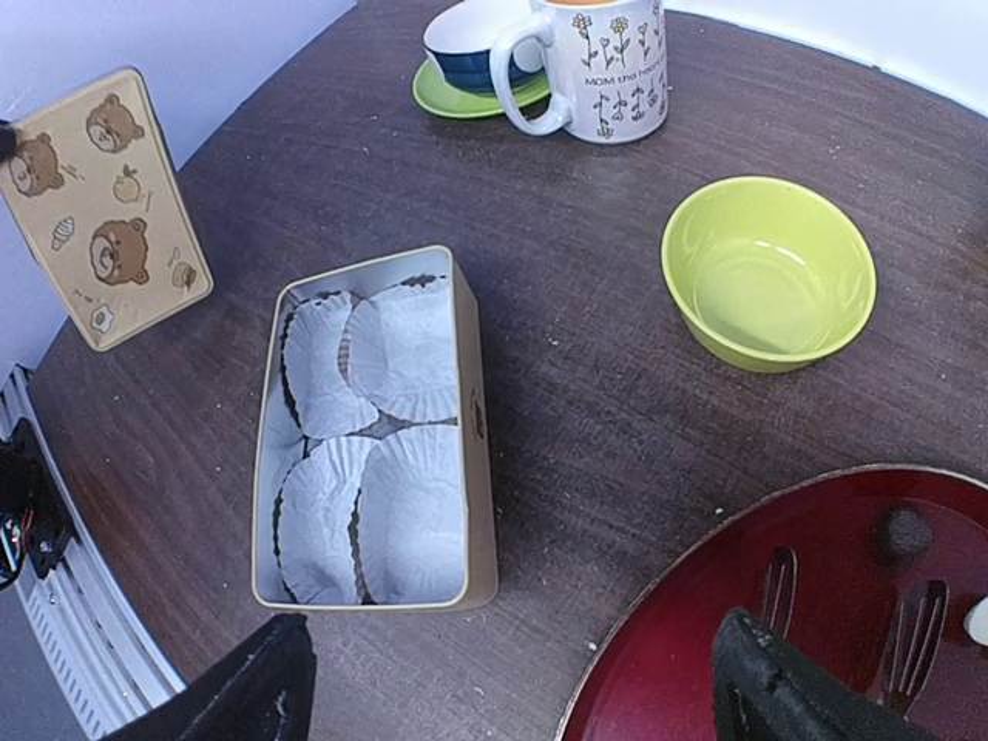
Prompt: If you were moving the red tray at 646,687 instead, would you move it left or right, as the camera sees it, to put it dead centre?
[a] right [b] left
Response: [b] left

Prompt: From the wrist camera's view, if the gripper slides right, is it moving toward or away from the bear-printed lid at 87,184?
[a] toward [b] away from
Response: [b] away from

Prompt: Is a leftward sweep from the image centre the one that risks meeting the red tray at 646,687?
[a] no [b] yes
Response: [a] no

Prompt: Were the bear-printed lid at 87,184 dragged directly away from the gripper, would it drift left or right in this view?
[a] left [b] right
Response: [a] left

Prompt: With 12 o'clock as straight ahead, which is closer to the direction of the green bowl at 766,263 for a viewer at the camera looking where it looks: 3 o'clock or 9 o'clock?
[a] 3 o'clock [b] 9 o'clock
Response: [a] 3 o'clock

